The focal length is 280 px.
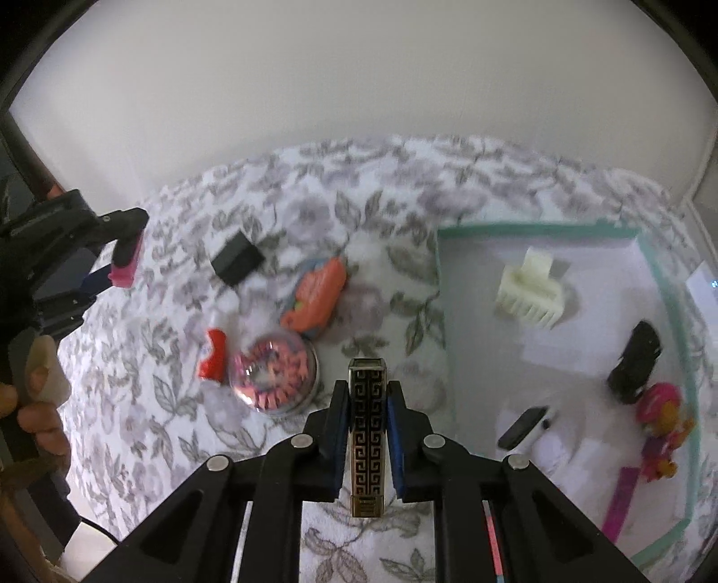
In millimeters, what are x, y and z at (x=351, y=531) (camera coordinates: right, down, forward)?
(-9, 155, 154)

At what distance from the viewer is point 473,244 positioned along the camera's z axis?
226 millimetres

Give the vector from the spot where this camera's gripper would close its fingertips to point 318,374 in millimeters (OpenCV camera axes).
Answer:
(-36, 9, 81)

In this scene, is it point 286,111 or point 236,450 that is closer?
point 236,450

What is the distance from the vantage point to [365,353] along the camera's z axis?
216 mm

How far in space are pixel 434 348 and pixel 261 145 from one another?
487mm

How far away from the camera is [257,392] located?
0.618 feet

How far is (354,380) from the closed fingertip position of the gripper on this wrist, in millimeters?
23

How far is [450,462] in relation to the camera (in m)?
0.067

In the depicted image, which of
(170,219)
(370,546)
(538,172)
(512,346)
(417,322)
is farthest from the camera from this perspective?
(170,219)

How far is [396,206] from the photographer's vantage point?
278mm

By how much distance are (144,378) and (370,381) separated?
0.319m

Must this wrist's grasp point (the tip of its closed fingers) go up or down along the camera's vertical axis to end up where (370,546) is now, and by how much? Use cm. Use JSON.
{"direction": "down", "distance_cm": 12.8}

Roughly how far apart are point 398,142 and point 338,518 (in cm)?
44.3

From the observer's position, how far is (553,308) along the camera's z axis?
0.528ft

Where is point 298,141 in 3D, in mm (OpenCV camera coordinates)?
(-117, -312, 412)

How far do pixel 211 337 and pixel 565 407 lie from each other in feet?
1.011

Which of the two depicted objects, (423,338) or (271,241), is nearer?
(423,338)

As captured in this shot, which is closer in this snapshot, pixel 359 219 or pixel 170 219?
pixel 359 219

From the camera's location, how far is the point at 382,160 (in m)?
0.329

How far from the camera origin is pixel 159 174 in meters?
0.532

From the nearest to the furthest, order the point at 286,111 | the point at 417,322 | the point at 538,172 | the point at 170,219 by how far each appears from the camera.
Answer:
the point at 417,322 → the point at 538,172 → the point at 286,111 → the point at 170,219

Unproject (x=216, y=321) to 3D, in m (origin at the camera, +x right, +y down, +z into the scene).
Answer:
(-0.158, 0.006, 0.268)

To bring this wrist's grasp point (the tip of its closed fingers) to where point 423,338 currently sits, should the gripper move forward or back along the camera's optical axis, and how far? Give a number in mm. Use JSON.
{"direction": "forward", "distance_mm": 81}

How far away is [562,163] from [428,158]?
199 millimetres

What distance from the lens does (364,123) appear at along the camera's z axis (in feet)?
1.179

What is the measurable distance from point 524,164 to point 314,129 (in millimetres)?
335
